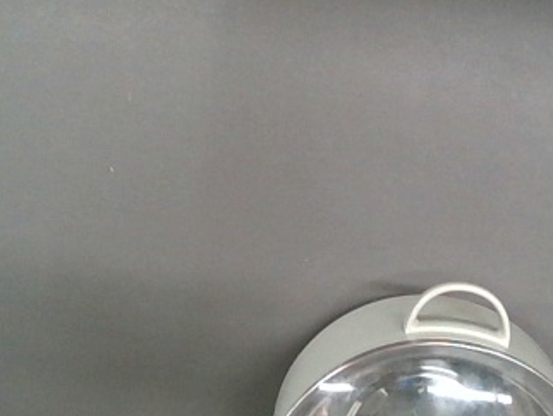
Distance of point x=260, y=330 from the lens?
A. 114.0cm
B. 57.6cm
B. 57.6cm
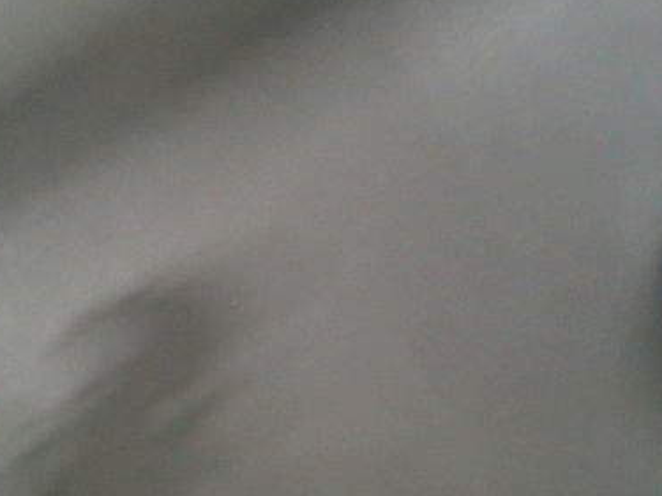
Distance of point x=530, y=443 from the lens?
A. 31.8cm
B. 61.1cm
B. 61.1cm
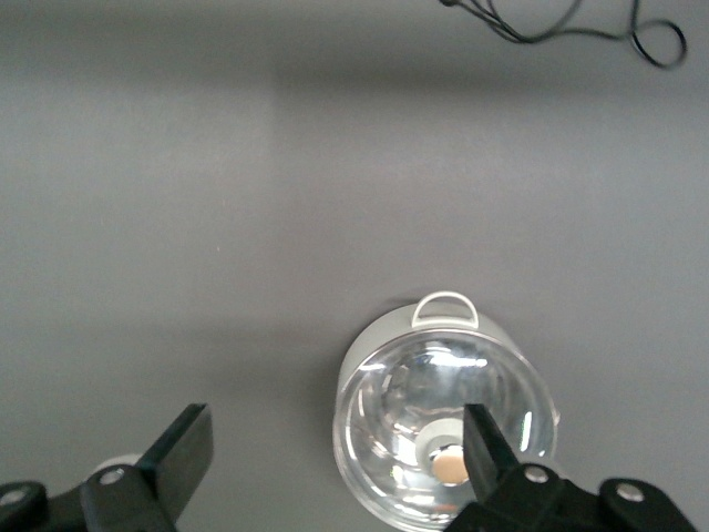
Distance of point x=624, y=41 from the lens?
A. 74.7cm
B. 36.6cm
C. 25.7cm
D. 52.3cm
D. 52.3cm
